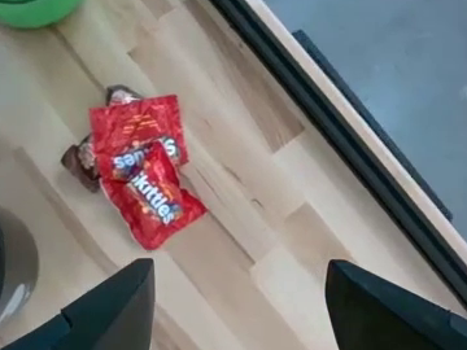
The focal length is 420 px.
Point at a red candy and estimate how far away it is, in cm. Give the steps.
Location: (138, 123)
Edge pixels: (94, 147), (182, 131)
Size in pixels = sqrt((182 - 94)^2 + (147 - 131)^2) = 89 px
Actual size ≈ 8.1 cm
Distance from the camera = focal length * actual size / size in pixels = 420 * 8.1 / 89 = 38.2 cm
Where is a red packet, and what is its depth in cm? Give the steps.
Location: (157, 206)
Edge pixels: (136, 174), (176, 232)
Size in pixels = sqrt((176 - 136)^2 + (232 - 174)^2) = 70 px
Actual size ≈ 6.3 cm
Distance from the camera = focal length * actual size / size in pixels = 420 * 6.3 / 70 = 37.8 cm
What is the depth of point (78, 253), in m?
0.381
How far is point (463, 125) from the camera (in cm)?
131.1
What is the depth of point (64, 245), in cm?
38.1
